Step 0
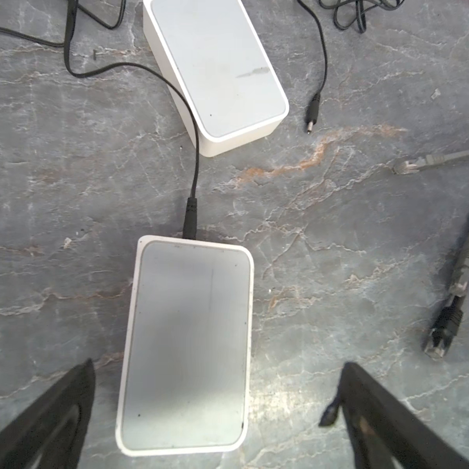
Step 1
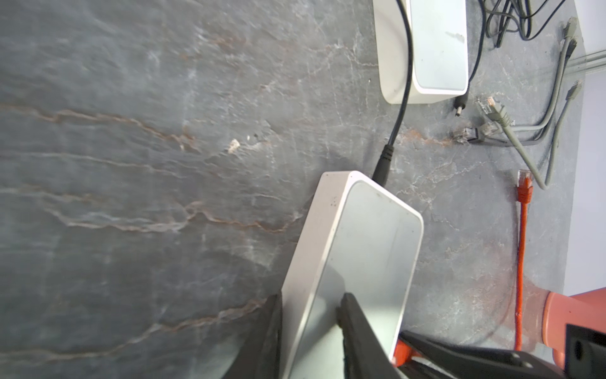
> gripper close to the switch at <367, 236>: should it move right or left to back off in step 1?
Left
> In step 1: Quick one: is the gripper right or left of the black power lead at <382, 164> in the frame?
Left
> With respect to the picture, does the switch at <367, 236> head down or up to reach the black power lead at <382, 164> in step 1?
Up
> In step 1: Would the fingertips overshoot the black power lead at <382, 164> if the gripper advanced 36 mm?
No
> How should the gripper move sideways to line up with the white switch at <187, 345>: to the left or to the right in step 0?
Left
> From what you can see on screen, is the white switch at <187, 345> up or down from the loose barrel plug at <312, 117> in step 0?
Down
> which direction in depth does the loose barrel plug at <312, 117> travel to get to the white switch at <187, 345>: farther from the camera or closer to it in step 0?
Closer
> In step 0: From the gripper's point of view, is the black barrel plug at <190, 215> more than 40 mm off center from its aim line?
No
